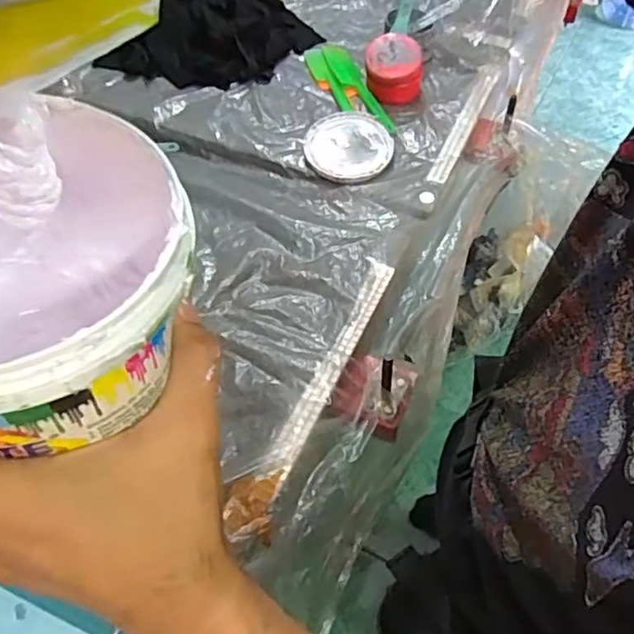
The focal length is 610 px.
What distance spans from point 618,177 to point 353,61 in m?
0.848

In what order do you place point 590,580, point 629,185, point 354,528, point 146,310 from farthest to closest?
point 354,528
point 629,185
point 590,580
point 146,310

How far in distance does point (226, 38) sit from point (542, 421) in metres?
0.939

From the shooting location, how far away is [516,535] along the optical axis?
333 millimetres

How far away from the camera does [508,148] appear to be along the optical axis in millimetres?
947

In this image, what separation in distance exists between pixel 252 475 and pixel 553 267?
38.5 centimetres

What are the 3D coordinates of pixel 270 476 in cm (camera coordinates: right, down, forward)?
(-4.3, 15.7, 63.0)

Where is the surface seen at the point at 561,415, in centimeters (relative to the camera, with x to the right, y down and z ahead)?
(12.0, 4.8, 29.0)

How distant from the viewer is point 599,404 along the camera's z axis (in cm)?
26.0

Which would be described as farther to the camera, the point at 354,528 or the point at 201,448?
the point at 354,528

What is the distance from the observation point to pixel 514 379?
15.15 inches

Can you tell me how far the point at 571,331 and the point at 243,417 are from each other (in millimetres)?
416

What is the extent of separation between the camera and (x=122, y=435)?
0.821ft

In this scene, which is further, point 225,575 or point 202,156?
point 202,156

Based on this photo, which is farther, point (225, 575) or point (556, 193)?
point (556, 193)

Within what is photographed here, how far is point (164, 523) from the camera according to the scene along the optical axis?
0.821 feet

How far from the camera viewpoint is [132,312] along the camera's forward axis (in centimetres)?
20.0

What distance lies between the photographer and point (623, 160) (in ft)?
0.941

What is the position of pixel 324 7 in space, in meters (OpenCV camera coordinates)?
(0.018, -0.594, 1.158)

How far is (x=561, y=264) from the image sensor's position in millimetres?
342

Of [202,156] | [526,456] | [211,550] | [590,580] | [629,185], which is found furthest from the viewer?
[202,156]

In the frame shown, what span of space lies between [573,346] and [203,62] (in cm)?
89.0

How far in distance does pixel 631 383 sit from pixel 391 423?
465 mm
